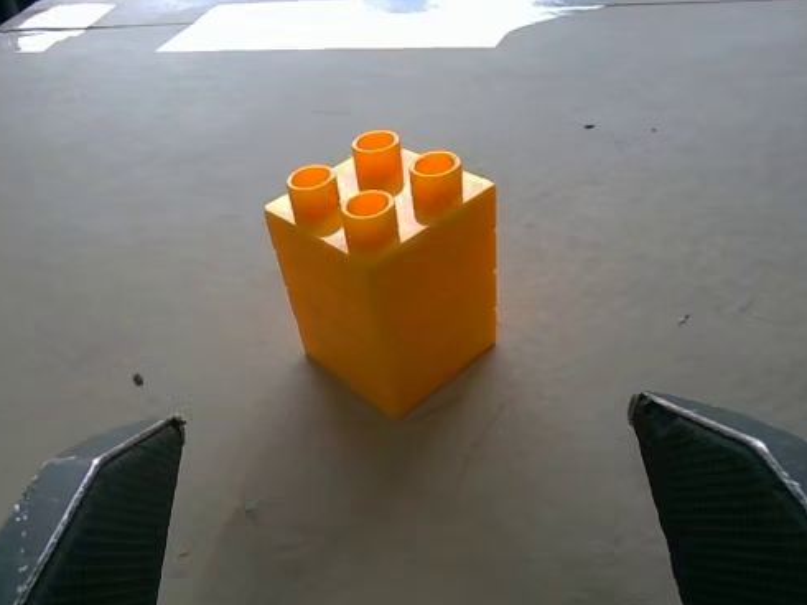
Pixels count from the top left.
For my lab report, what is the width of the yellow brick? Tell me briefly.

Around 47 mm across.

what depth is the yellow brick at
Tell me briefly.

The depth is 128 mm.

